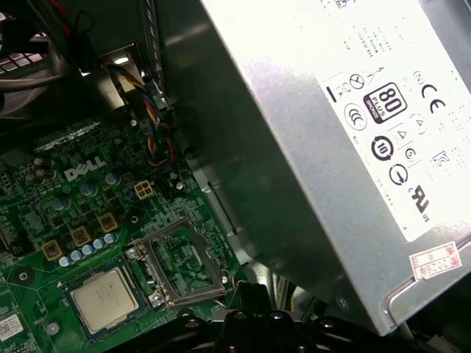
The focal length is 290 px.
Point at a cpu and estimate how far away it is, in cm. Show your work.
Pixel: (105, 298)
Endpoints: (94, 275), (118, 324)
Span in pixels = sqrt((118 - 94)**2 + (324 - 275)**2) = 55 px
True span ~ 3.4 cm
Depth = focal length * true span / span in pixels = 290 * 3.4 / 55 = 17.9 cm
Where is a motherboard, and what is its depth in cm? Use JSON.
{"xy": [44, 209], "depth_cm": 19.0}
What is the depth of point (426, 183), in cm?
7.9
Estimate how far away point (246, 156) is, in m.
0.103
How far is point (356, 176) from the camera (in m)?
0.076
